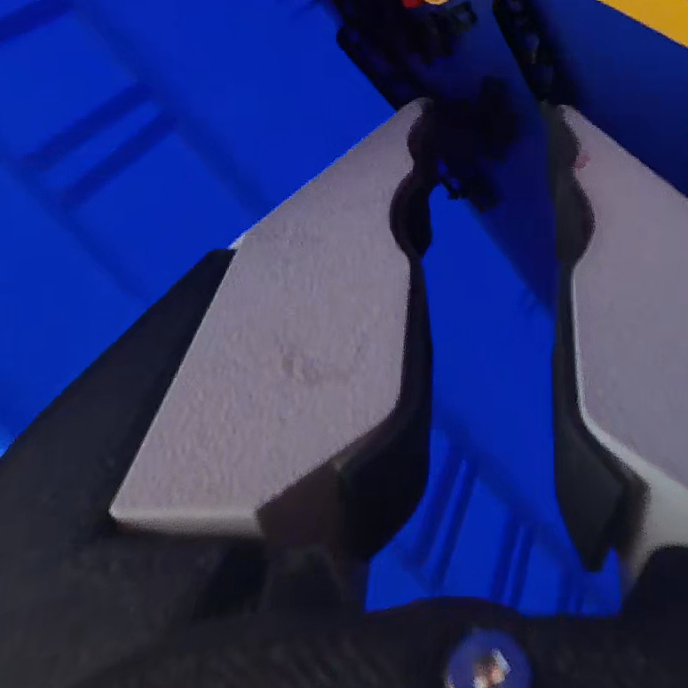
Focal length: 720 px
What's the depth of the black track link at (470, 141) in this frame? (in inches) 6.3 inches
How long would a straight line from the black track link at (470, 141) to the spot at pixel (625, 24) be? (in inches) 1.8 inches
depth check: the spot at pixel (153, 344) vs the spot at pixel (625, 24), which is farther The spot at pixel (625, 24)
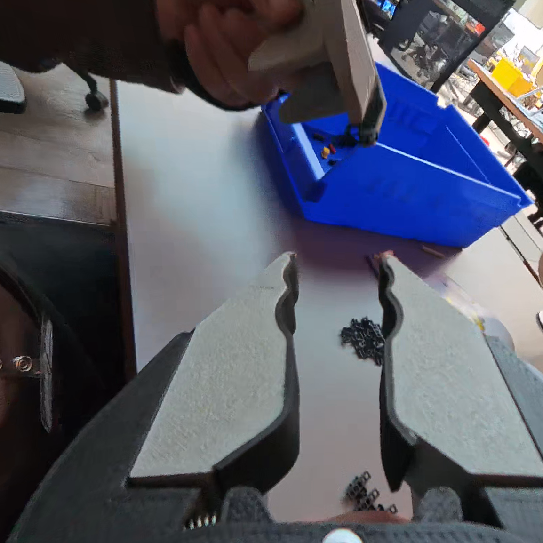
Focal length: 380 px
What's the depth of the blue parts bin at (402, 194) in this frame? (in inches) 14.2 inches
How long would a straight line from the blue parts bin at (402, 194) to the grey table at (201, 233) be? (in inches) 7.6 inches
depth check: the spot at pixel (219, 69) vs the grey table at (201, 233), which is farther The grey table at (201, 233)
